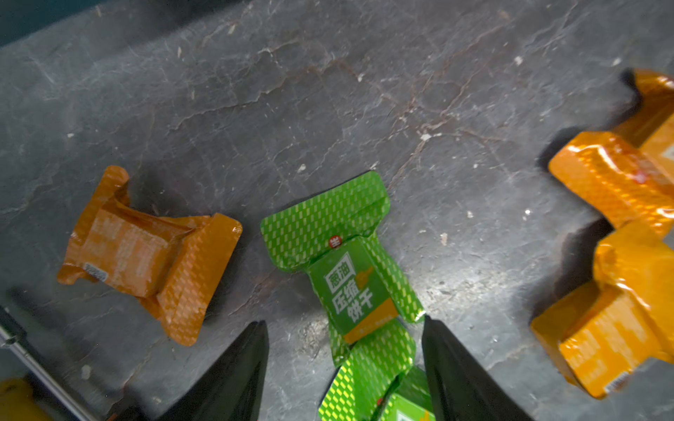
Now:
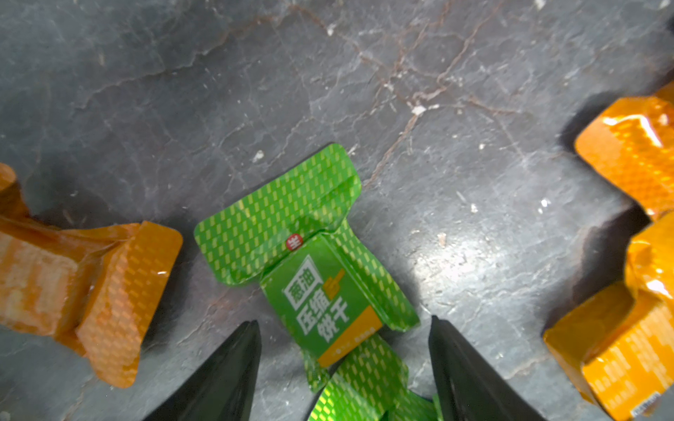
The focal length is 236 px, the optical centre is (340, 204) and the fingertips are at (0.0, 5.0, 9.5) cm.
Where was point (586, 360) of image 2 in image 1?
[562, 339]
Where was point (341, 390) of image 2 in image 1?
[360, 359]
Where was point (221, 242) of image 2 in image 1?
[278, 235]
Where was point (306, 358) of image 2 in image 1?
[333, 335]
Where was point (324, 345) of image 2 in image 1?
[351, 324]
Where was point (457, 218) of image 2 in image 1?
[457, 221]
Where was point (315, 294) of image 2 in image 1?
[349, 283]
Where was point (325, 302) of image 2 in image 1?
[355, 290]
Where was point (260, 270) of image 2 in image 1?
[307, 259]
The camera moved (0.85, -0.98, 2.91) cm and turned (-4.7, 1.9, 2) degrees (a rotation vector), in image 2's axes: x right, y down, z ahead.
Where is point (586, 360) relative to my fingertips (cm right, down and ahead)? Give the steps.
Match in image 1: (562, 339)
Lens distortion: small
Without the rotation = (562, 339) rotated by (4.7, -1.9, -2) degrees = (543, 304)
Parallax in y = 304 - 360 = -56 px
Pixels from centre = 304 - 204 = 100 px
Depth = (focal length · move down - pixels from centre · move ahead) / parallax = (236 · (-0.98) - 100 · 2.91) / (-56) = (-231.28 - 291) / (-56) = -522.28 / (-56) = 9.3 cm
Right of the camera ≈ 9.8 cm
Down from the camera ≈ 5.8 cm
From the fingertips = (right, down, depth) - fingertips = (9.8, 5.8, 9.3) - (0.0, 5.0, 9.5) = (9.8, 0.8, -0.2) cm
Between the fingers? no
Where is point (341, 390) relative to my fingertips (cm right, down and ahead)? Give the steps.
Match in image 1: (360, 359)
Lens distortion: small
Without the rotation = (360, 359) rotated by (4.7, -1.9, -2) degrees = (356, 332)
Parallax in y = 332 - 390 = -58 px
Pixels from centre = 332 - 204 = 128 px
Depth = (focal length · move down - pixels from centre · move ahead) / parallax = (236 · (-0.98) - 128 · 2.91) / (-58) = (-231.28 - 372.48) / (-58) = -603.76 / (-58) = 10.4 cm
Right of the camera ≈ 0.0 cm
Down from the camera ≈ 7.7 cm
From the fingertips = (right, down, depth) - fingertips = (0.0, 7.7, 10.4) - (0.0, 5.0, 9.5) = (0.0, 2.7, 0.9) cm
Between the fingers? no
